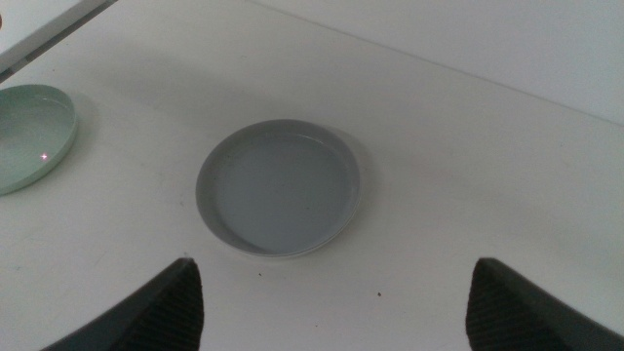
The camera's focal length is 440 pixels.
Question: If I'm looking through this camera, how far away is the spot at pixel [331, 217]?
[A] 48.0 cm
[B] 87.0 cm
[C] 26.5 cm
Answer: [A] 48.0 cm

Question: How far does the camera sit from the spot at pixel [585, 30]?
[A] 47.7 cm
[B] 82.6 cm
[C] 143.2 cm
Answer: [A] 47.7 cm

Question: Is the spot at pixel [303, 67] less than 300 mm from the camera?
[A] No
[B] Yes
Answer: [A] No

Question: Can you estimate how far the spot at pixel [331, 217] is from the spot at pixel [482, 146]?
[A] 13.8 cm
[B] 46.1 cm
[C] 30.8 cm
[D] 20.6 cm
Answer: [D] 20.6 cm

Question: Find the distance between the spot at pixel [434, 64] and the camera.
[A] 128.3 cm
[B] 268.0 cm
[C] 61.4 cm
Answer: [C] 61.4 cm

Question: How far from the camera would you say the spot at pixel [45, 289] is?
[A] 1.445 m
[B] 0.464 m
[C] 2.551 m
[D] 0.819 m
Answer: [B] 0.464 m

